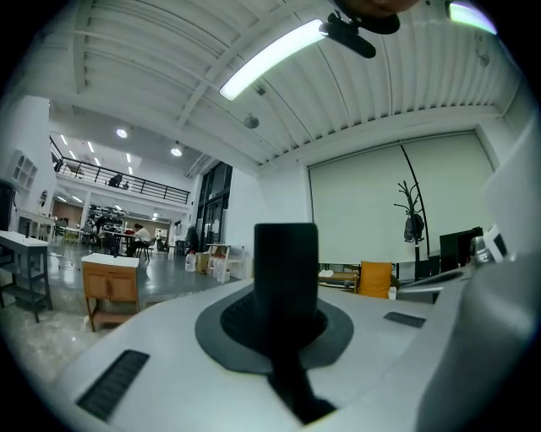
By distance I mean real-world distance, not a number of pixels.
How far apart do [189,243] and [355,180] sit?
20.497 feet

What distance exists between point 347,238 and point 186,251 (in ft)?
21.392

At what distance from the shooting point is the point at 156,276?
1.975 m

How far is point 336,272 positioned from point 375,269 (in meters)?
0.535

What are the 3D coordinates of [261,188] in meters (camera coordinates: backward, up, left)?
(-2.982, 0.652, 0.194)

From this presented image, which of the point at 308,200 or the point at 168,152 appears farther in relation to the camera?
the point at 168,152

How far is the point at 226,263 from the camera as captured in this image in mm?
2319

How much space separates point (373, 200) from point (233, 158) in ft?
8.760

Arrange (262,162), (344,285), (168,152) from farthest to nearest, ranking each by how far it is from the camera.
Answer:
(168,152) → (262,162) → (344,285)

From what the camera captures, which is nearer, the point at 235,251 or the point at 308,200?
the point at 308,200

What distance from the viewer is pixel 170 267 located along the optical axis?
2.862m

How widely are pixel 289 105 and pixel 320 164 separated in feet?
4.114

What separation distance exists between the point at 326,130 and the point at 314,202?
1335 mm

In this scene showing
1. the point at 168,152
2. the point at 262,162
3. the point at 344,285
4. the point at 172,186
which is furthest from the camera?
the point at 172,186

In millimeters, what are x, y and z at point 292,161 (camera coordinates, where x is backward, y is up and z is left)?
(-2493, 1125, -475)

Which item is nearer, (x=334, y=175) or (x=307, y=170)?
(x=334, y=175)

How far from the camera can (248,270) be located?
8.574ft

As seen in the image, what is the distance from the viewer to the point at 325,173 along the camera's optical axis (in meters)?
2.266

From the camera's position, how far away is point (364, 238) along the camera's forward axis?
166.4cm

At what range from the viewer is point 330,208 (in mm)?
2096

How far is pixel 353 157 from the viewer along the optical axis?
6.427 feet

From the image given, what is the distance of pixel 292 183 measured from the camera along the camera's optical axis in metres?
2.460

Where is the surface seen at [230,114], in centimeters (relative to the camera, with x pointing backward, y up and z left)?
(-161.7, 157.1, 60.7)
